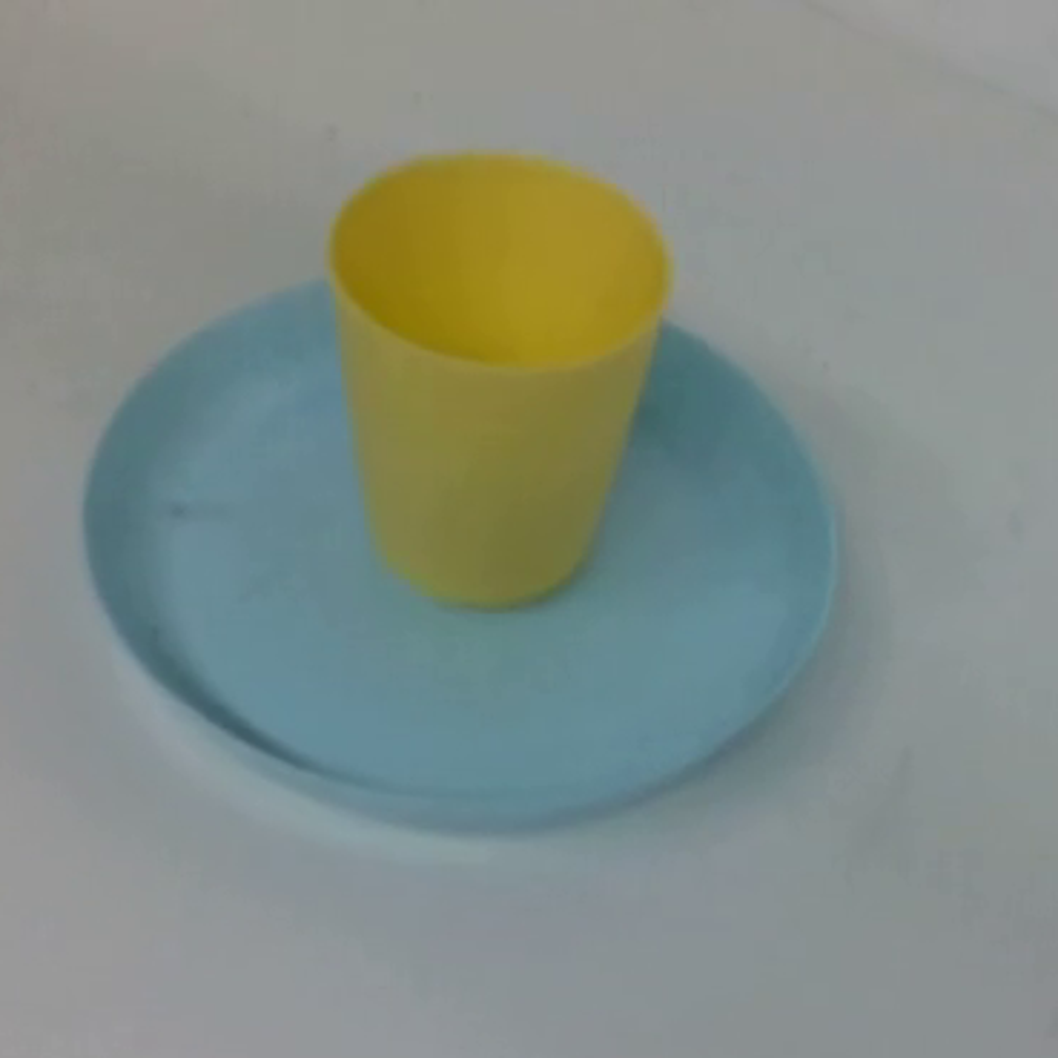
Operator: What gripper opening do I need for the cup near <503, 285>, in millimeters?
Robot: 66 millimeters
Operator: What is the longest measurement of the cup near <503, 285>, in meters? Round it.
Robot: 0.10 meters
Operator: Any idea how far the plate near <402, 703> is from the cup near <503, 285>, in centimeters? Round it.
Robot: 11 centimeters
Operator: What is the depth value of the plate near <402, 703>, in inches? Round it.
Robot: 16 inches
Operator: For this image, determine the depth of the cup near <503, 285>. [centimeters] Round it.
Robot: 42 centimeters
